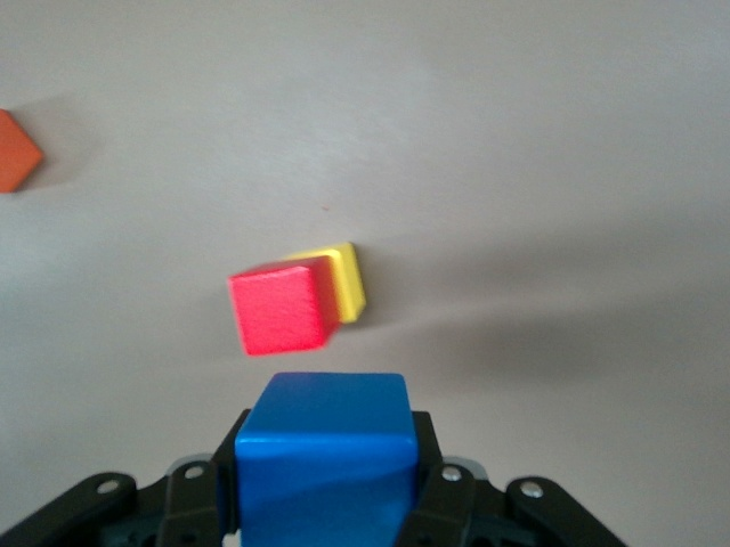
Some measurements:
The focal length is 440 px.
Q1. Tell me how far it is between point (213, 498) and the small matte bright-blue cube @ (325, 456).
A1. Somewhere around 3.0 centimetres.

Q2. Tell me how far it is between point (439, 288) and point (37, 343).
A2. Somewhere around 36.1 centimetres.

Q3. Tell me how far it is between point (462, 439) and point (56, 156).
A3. Somewhere around 40.0 centimetres.

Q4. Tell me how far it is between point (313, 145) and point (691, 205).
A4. Somewhere around 26.6 centimetres.

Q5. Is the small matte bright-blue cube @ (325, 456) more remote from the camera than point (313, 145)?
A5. No

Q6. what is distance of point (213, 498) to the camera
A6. Somewhere near 10.4 centimetres.

